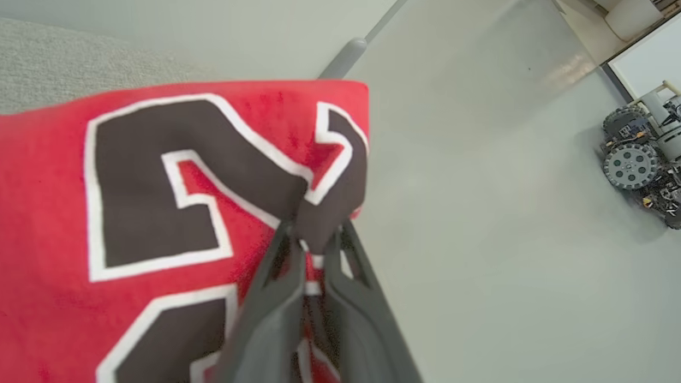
If you measured straight from the surface at 561,92 to the surface at 18,87 with a ruler, what would you get? Answer in a sentence.
Answer: The segment joining the surface at 561,92 and the surface at 18,87 has a length of 2.53 m.
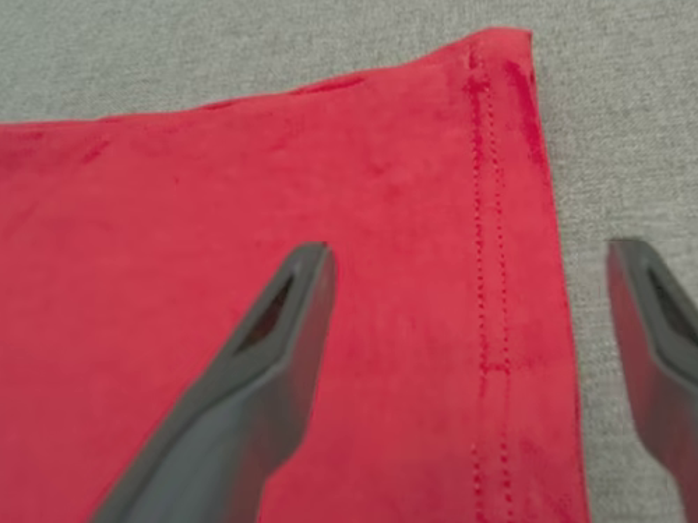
If you measured straight from the surface at 321,299 to the surface at 528,265 with a ruler, what would you get? Answer in a sentence.
Answer: The segment joining the surface at 321,299 and the surface at 528,265 has a length of 0.06 m.
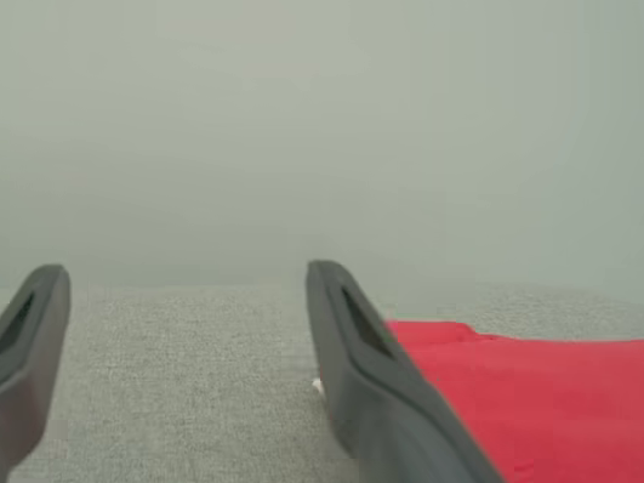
If you measured straight from the surface at 285,223 to the garment near 600,477 with a ruler, what would you get? Answer in a sentence.
Answer: The segment joining the surface at 285,223 and the garment near 600,477 has a length of 0.49 m.
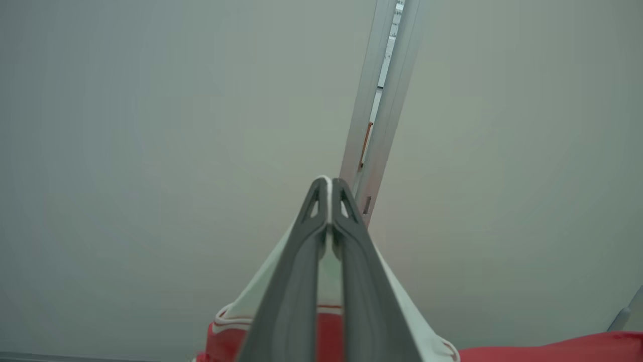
If you measured straight from the post near 385,100 to the surface at 260,62 with a ruler, what would you get? Answer in a sentence.
Answer: The segment joining the post near 385,100 and the surface at 260,62 has a length of 0.20 m.
